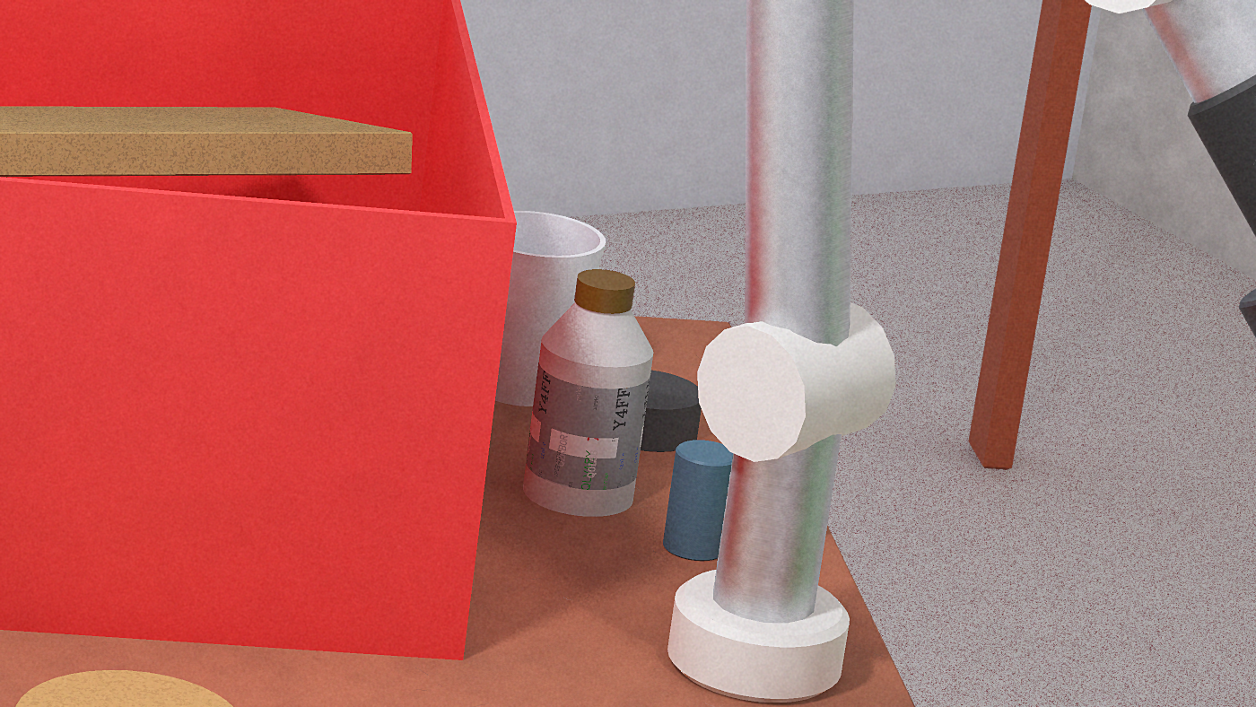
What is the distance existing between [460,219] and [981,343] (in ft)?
10.178

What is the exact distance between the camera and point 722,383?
6.165ft

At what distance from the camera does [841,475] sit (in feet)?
14.570

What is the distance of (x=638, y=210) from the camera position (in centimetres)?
519.2

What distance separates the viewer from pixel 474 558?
74.61 inches

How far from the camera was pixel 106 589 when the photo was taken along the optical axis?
188.0cm

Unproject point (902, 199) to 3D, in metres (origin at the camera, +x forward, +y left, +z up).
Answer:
(5.377, -0.365, 0.204)

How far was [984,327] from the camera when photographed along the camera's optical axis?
4946 mm

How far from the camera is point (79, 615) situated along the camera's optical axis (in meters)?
1.883

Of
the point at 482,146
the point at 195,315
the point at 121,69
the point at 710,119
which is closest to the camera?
the point at 195,315

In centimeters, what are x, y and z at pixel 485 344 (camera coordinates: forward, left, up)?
(185.6, 6.5, 0.4)

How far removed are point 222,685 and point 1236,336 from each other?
3319mm

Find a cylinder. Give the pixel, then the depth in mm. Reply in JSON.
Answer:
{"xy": [697, 500], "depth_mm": 2045}

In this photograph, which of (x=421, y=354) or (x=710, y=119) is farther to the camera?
(x=710, y=119)

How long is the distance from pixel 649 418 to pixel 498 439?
82 mm

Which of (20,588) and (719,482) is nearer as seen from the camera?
(20,588)

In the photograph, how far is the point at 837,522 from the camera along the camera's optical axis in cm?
431.3

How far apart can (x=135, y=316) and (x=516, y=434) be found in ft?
1.293
